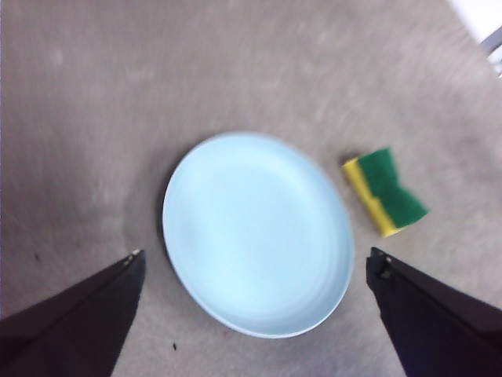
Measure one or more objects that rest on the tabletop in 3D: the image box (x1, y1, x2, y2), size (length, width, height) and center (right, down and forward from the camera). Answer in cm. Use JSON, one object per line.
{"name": "light blue plate", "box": [162, 132, 354, 338], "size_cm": [19.9, 18.7, 2.5], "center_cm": [1.2, 3.7, 35.5]}

